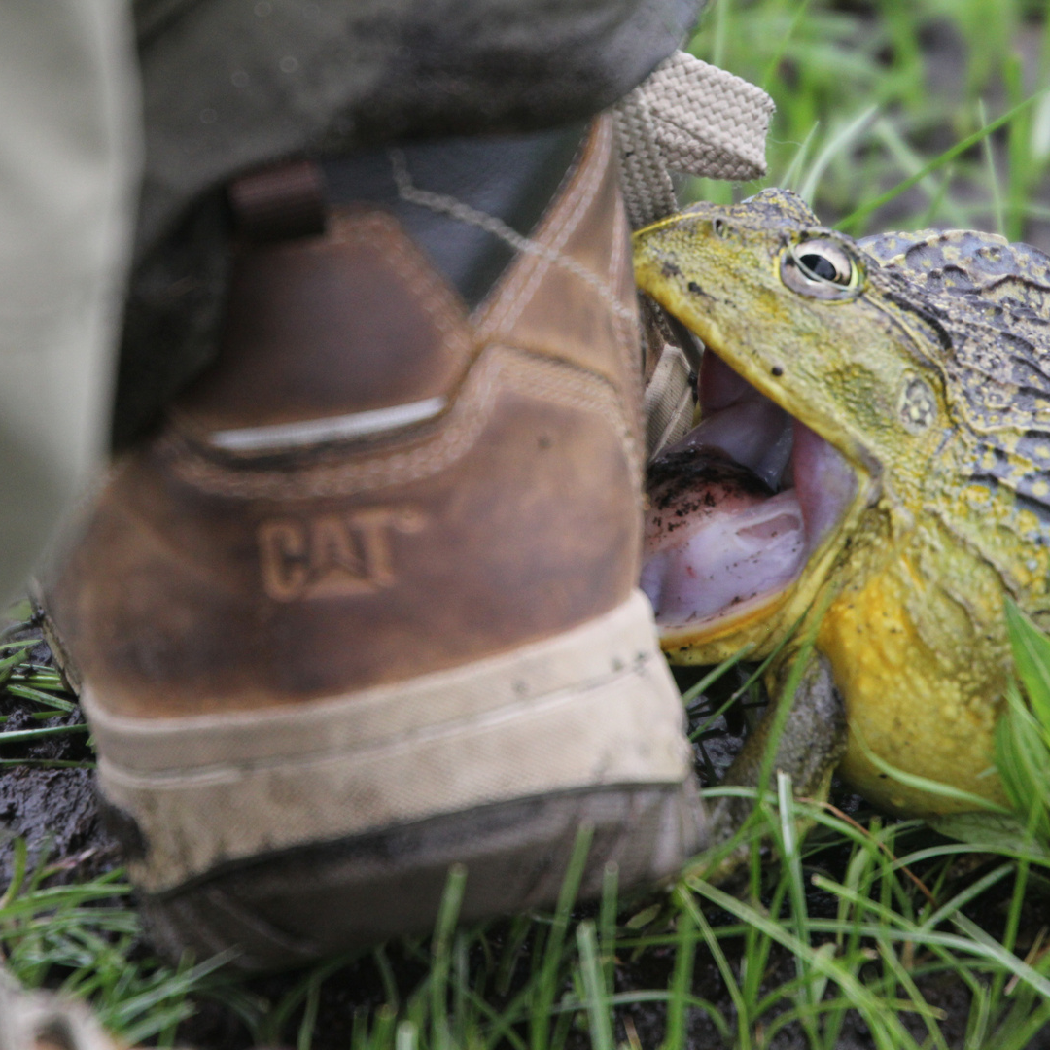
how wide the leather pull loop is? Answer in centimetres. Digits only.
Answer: 1.3
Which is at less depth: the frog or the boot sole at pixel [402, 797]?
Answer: boot sole
